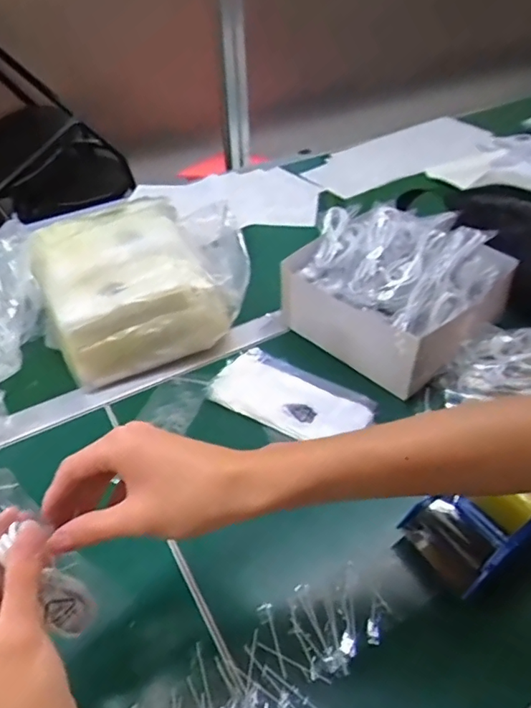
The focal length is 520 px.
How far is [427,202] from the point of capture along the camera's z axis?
825 mm

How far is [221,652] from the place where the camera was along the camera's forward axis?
399mm

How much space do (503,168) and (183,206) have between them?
0.604 metres

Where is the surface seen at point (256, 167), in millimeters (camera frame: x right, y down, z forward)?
(-17, -367, 1032)

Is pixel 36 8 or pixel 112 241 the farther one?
pixel 36 8

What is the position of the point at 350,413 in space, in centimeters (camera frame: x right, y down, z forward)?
(9.1, 6.3, 55.4)

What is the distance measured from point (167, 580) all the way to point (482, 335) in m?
0.410

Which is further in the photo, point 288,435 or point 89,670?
point 288,435

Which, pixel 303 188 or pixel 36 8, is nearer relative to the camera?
pixel 303 188

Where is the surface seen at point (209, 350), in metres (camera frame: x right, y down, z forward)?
(-0.070, -0.005, 0.654)

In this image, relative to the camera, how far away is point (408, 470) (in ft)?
1.059

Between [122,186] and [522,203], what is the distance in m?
1.111

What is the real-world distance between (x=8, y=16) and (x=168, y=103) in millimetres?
573

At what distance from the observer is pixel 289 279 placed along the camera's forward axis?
62.6 cm

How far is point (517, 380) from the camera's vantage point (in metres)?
0.547

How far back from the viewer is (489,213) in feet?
2.576

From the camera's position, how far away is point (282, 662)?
39.3 centimetres

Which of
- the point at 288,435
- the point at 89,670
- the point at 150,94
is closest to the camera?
the point at 89,670

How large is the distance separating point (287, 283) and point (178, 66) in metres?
0.979

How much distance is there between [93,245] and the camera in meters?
0.607

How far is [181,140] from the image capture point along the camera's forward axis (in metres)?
1.526

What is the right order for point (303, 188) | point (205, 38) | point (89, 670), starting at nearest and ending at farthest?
point (89, 670) → point (303, 188) → point (205, 38)

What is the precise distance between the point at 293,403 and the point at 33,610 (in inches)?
13.17
